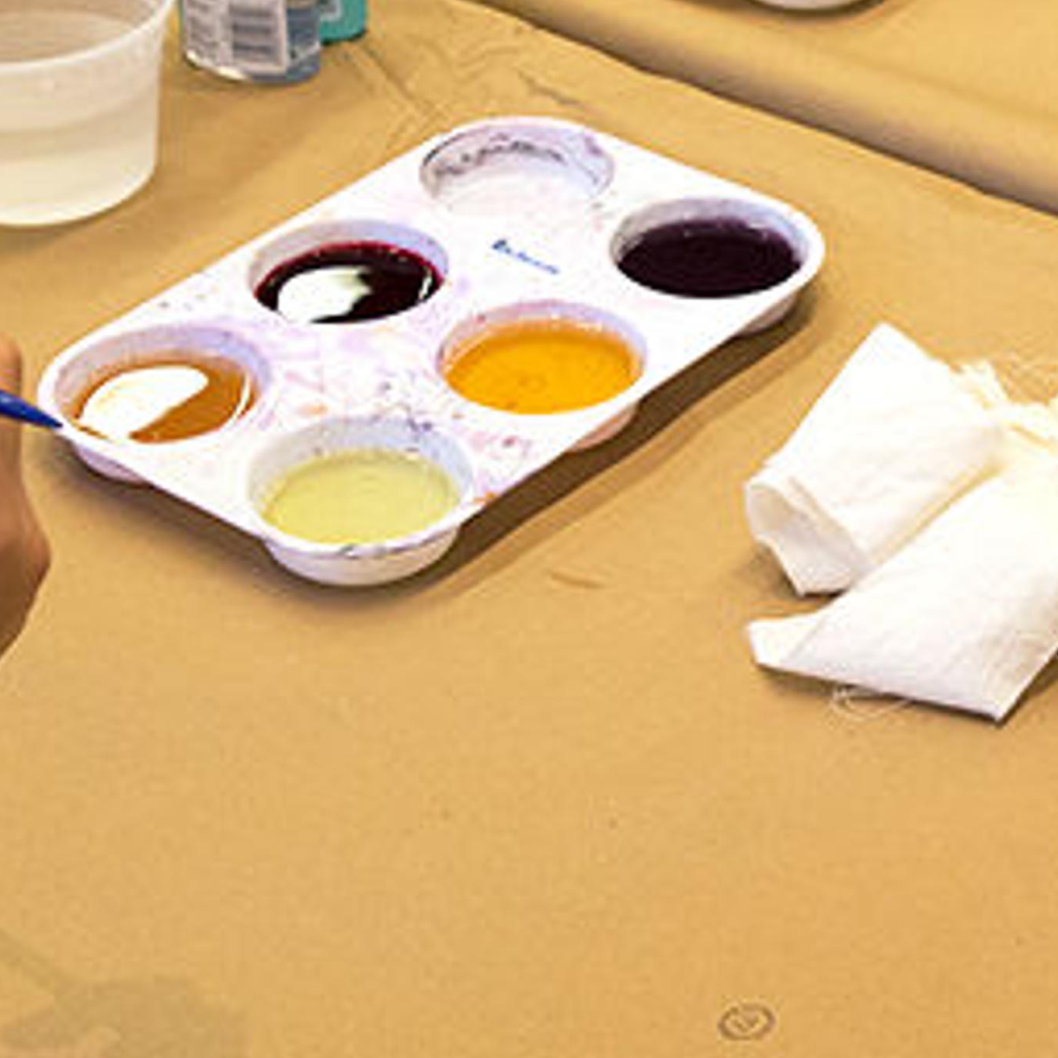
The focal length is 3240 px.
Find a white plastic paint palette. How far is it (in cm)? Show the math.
Location: (426, 339)
Opposite edges: (85, 459), (802, 214)
Size in pixels = sqrt((802 - 85)^2 + (459 - 214)^2) = 758 px
True size ≈ 24.8 cm
Depth = focal length * true size / size in pixels = 3240 * 24.8 / 758 = 106.0 cm
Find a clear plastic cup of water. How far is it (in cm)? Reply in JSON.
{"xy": [29, 71], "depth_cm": 110.2}
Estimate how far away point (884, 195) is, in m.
1.16
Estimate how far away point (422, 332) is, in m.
1.06
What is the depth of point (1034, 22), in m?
1.26
